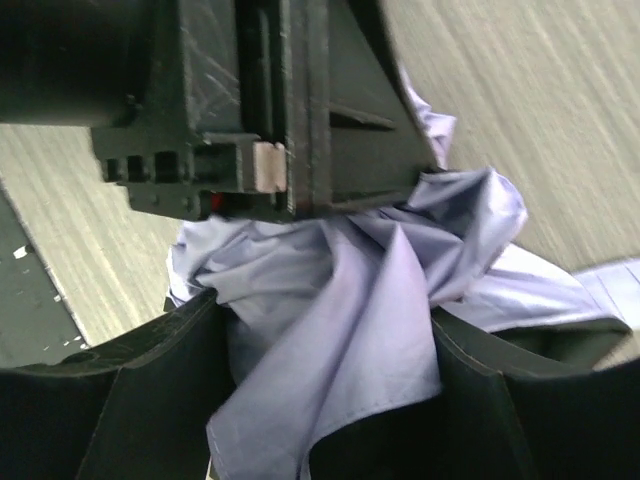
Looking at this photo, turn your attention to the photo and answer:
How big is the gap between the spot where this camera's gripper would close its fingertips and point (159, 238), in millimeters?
89

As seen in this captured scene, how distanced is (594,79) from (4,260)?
0.295 meters

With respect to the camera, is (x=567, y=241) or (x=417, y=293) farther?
(x=567, y=241)

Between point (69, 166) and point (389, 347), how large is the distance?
0.597 feet

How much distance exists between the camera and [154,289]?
193mm

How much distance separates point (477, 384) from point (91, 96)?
8.9 cm

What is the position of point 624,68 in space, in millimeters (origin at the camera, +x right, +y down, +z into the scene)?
(134, -76, 172)

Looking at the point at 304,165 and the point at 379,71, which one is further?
the point at 379,71

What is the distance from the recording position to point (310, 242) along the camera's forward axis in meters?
0.115

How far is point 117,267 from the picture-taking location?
193mm

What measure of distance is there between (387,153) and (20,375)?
102mm

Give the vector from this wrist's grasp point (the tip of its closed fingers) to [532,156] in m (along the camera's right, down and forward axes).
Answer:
(0.099, -0.056, 0.028)

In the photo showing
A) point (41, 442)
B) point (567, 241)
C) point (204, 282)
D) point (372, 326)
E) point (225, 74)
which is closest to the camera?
point (41, 442)

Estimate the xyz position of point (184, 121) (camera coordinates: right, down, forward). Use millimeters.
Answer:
(-24, -21, 69)

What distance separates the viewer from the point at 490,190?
0.122 meters

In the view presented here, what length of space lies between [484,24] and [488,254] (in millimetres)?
117

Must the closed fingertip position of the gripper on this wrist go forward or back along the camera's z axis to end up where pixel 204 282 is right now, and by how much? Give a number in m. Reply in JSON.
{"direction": "back", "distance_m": 0.029}

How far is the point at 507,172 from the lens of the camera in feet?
0.586

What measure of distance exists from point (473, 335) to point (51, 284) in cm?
20.2

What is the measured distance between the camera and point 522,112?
0.176 metres

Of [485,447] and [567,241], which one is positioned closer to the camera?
[485,447]

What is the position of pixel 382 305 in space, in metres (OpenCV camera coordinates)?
(0.016, 0.017, 0.100)

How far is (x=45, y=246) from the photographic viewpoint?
0.195 metres

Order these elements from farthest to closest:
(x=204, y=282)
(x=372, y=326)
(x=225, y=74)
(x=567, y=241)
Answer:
(x=567, y=241), (x=204, y=282), (x=372, y=326), (x=225, y=74)

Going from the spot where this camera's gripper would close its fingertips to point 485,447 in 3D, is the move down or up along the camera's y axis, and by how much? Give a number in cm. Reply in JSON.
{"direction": "down", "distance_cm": 1.8}

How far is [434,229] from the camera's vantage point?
12.4 centimetres

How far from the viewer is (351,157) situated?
107 millimetres
